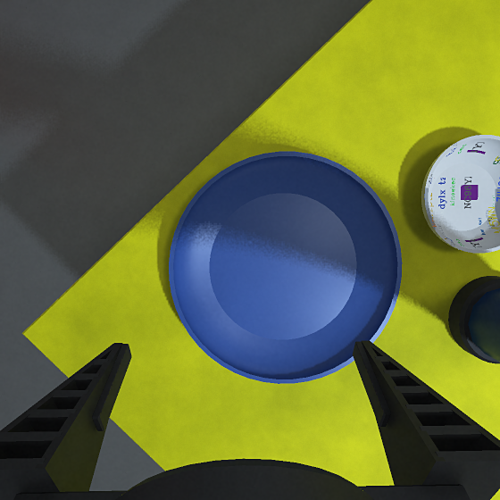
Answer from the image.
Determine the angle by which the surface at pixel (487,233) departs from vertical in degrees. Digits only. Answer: 47
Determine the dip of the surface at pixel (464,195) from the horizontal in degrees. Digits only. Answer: 0
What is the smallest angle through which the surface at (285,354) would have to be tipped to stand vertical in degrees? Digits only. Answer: 68
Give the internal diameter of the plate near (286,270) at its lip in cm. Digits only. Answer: 21.8
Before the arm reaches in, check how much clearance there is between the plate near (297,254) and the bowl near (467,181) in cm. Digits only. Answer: 3.2
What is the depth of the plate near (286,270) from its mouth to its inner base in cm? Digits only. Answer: 2.3
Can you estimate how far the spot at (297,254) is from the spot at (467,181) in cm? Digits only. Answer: 19.2
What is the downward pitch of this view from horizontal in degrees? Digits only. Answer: 86
